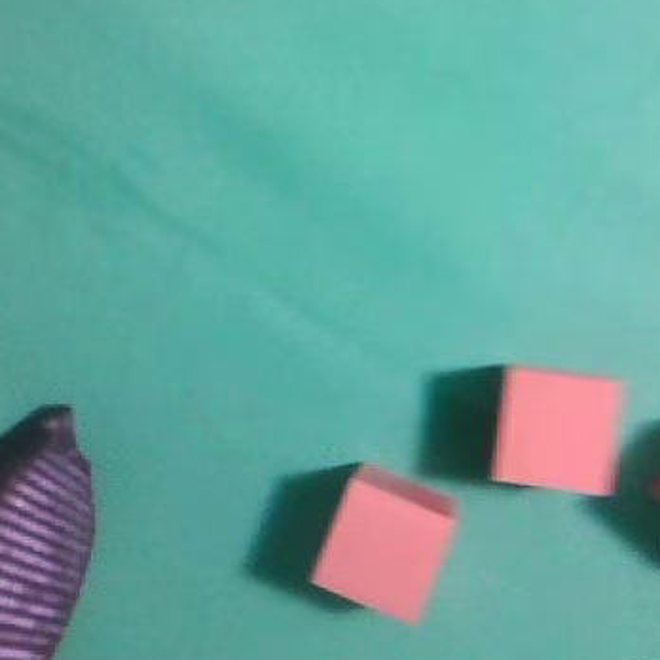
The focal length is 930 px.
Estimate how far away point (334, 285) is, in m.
0.323
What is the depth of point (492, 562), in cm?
30.1
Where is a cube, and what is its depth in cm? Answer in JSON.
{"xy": [382, 558], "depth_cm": 27.4}
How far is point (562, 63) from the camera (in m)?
0.328
